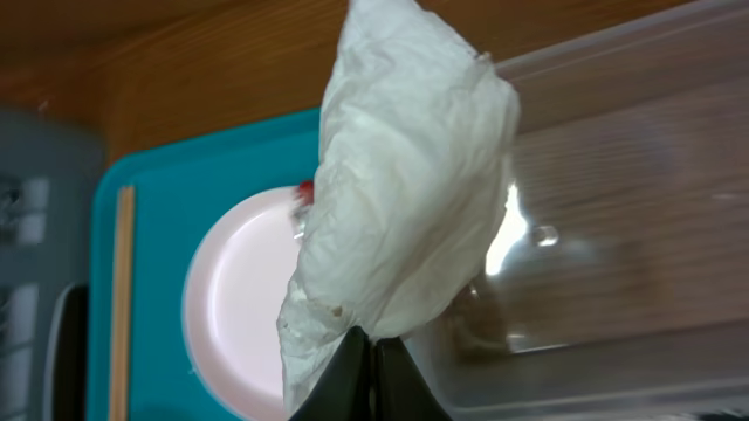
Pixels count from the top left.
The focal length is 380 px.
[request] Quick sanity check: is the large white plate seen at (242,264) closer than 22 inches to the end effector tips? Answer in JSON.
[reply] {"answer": true}
